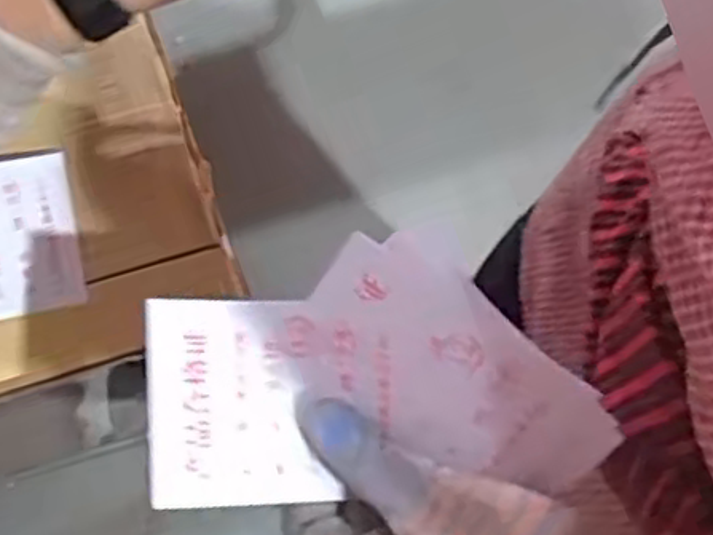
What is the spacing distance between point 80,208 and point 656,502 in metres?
0.311

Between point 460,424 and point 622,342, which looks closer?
point 460,424

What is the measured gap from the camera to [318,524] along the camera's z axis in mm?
372

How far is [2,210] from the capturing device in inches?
17.80

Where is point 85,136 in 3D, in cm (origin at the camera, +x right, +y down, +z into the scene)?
(-13.7, -6.6, 47.4)

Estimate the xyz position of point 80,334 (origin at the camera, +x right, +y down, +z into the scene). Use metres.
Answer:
(-0.136, 0.034, 0.464)

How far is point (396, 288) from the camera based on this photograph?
1.269ft

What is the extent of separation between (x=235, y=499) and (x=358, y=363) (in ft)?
0.232

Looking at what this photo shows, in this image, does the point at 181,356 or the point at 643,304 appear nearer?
the point at 181,356

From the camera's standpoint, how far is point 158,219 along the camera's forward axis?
479mm

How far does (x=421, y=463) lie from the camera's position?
0.366 meters

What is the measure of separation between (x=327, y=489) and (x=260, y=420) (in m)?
0.037

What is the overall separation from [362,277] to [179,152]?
0.498ft

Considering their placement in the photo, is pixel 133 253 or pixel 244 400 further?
pixel 133 253

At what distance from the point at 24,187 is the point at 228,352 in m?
0.157

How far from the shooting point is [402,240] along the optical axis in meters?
0.389

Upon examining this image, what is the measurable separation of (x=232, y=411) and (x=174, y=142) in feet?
0.569

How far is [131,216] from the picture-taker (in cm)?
47.6

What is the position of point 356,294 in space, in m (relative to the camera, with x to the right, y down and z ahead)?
(-0.001, 0.011, 0.385)

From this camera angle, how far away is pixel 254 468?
36.9cm

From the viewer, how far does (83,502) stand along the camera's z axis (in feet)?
1.677
